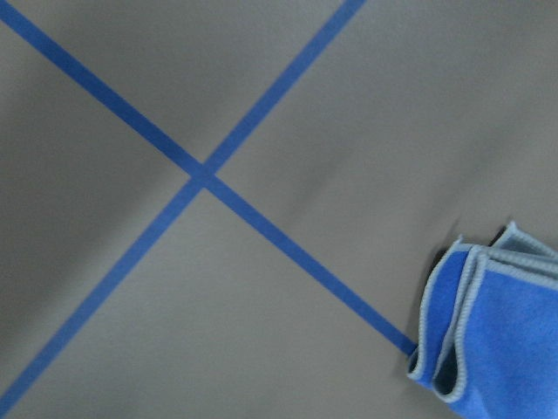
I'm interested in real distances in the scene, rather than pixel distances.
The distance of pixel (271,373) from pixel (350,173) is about 15 centimeters.
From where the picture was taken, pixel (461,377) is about 26 centimeters away.
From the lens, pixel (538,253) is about 29 centimeters away.
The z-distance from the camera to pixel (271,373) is 28 centimeters.
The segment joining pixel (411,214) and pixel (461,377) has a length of 11 centimeters.
